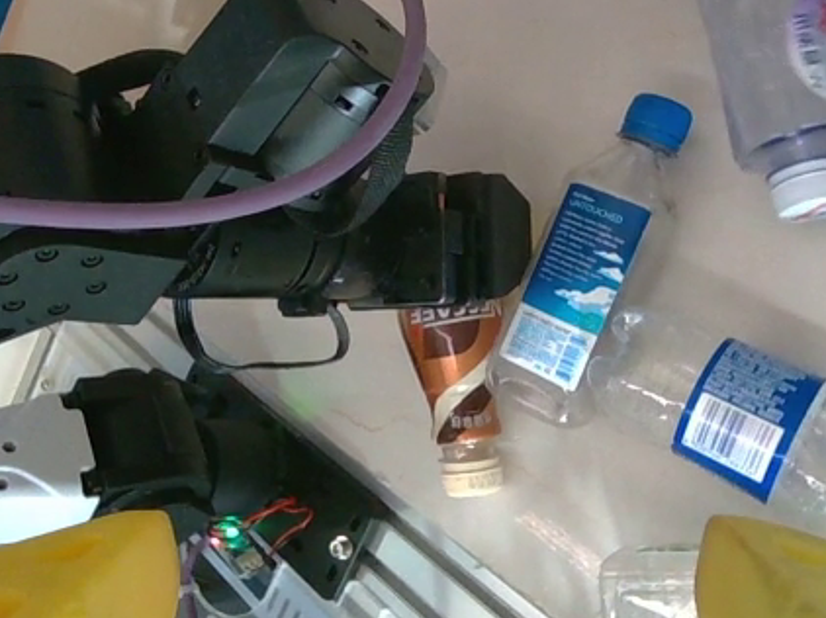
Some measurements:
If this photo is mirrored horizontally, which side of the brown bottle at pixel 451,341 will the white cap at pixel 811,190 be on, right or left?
left
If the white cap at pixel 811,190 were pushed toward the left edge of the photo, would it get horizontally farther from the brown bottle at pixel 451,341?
no
